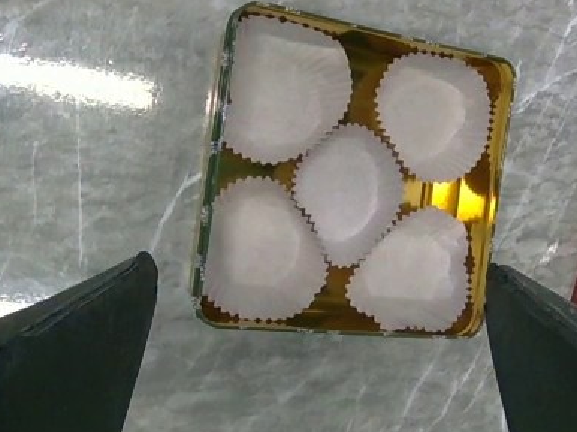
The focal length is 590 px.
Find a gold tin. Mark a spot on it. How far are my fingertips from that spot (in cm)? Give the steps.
Where the fingertips would meet: at (318, 273), depth ≈ 14.9 cm
Gold tin: at (371, 50), depth ≈ 34.9 cm
Ahead = object depth - fingertip depth = 34.9 - 14.9 = 20.0 cm
Right of the fingertips ≈ 2.4 cm
Down from the fingertips ≈ -10.9 cm
Total distance = √(ahead² + right² + down²) = √(20.0² + 2.4² + (-10.9)²) = 22.9 cm
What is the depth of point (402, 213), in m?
0.357
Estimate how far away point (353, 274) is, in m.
0.349
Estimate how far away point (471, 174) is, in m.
0.363
